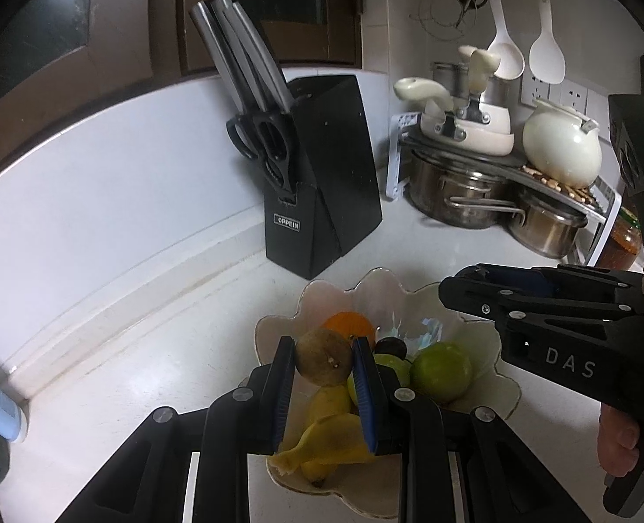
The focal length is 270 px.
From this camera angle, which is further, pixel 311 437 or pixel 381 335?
pixel 381 335

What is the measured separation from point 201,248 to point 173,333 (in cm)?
11.2

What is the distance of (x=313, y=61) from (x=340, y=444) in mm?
512

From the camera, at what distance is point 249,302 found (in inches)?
11.91

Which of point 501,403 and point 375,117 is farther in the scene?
point 375,117

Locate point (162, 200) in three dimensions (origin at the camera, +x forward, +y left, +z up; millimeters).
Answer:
(260, 180, 71)

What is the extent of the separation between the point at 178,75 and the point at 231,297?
30.0 cm

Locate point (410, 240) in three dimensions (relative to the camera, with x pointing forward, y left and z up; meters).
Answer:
(0.390, -0.134, 0.033)

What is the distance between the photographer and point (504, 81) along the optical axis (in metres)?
0.280

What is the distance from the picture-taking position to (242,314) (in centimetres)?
28.8

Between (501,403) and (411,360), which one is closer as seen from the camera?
(501,403)

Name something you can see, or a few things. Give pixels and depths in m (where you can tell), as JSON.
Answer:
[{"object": "orange jar", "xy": [624, 237]}, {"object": "cream kettle", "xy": [562, 147]}, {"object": "brown kiwi", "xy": [324, 358], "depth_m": 0.103}, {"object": "black knife block", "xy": [322, 176], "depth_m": 0.260}, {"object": "scalloped cream bowl", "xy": [499, 384], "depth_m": 0.150}, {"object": "dark fruit", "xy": [392, 347], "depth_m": 0.205}]

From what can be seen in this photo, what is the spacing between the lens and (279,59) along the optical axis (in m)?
0.331

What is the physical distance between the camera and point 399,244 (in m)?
0.382

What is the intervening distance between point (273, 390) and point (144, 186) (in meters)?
0.267

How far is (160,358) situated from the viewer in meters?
0.237

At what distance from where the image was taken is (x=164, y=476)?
4.1 centimetres

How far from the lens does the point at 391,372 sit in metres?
0.090
